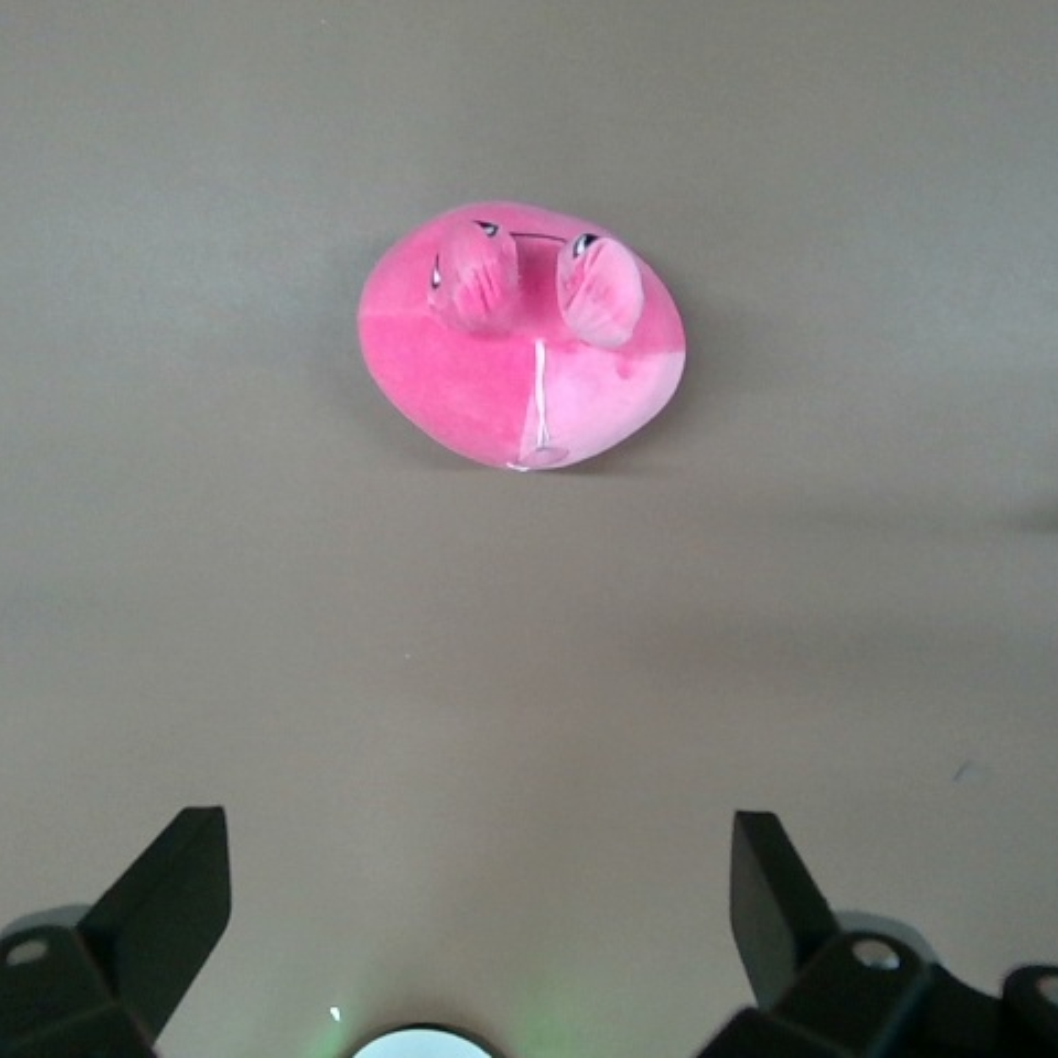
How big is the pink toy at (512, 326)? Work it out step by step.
True size ≈ 16.1 cm
Edge pixels: (416, 230), (624, 437)
Size in the image = √((624 - 416)² + (437 - 230)²) = 293 px
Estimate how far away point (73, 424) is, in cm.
59.2
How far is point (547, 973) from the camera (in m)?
0.66
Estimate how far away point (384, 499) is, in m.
0.59
